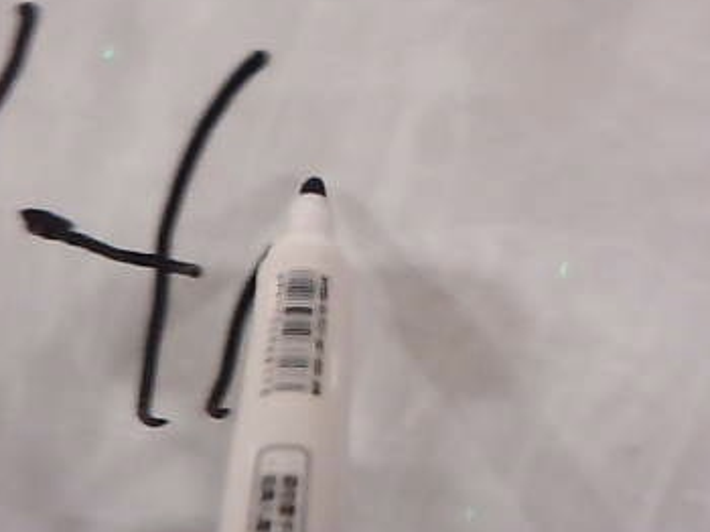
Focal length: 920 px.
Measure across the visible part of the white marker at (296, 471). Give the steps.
Actual size ~ 1.5 cm
Edges: (228, 470), (348, 472)
Size in pixels = sqrt((348 - 228)**2 + (472 - 470)**2) = 120 px
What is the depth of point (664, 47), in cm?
15.2
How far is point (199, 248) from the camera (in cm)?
17.9
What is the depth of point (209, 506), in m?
0.20
